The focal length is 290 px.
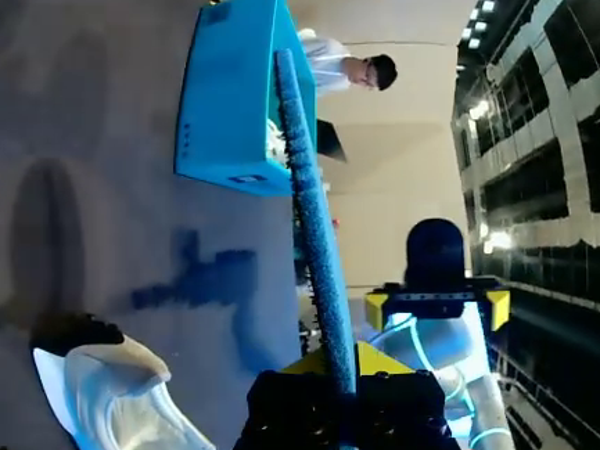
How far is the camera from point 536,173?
3603 millimetres

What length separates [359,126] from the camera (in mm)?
2649

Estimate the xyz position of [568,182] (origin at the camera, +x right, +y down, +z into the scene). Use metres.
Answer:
(3.788, -0.664, 2.843)

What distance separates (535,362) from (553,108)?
4355 millimetres

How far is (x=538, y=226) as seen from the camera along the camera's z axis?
3652mm

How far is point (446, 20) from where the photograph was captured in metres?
1.587

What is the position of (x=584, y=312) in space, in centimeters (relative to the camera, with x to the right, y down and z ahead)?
(394.3, 125.5, 252.5)

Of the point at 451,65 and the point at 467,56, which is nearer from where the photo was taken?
the point at 451,65

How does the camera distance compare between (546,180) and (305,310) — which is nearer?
(305,310)

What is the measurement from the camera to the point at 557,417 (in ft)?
8.407

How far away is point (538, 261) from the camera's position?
12.151ft

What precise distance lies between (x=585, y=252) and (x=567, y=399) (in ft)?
7.946

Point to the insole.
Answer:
[315,238]

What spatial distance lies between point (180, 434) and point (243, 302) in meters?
0.389

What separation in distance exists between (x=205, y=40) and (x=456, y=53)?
7.829 ft

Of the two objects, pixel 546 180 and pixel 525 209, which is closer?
pixel 546 180

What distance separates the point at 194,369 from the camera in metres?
0.385

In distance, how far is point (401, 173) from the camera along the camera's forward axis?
2.445 metres
